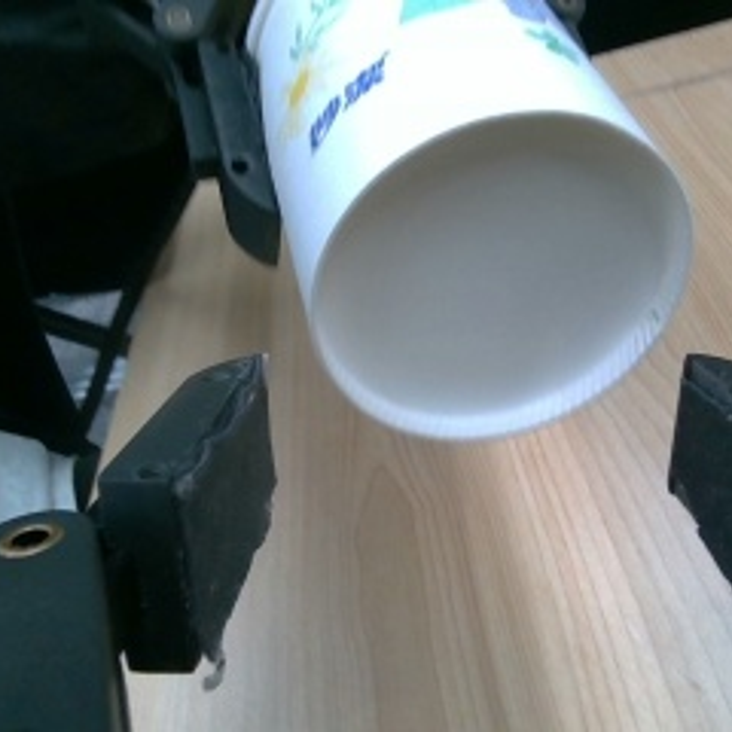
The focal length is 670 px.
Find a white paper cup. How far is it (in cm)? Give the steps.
Pixel: (486, 211)
Endpoints: (289, 237), (662, 162)
Apparent size = sqrt((662 - 289)^2 + (237 - 162)^2) = 380 px
True size ≈ 5.0 cm
Distance from the camera = focal length * true size / apparent size = 670 * 5.0 / 380 = 8.8 cm
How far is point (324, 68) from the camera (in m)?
0.10
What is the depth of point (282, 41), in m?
0.12
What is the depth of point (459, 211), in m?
0.09
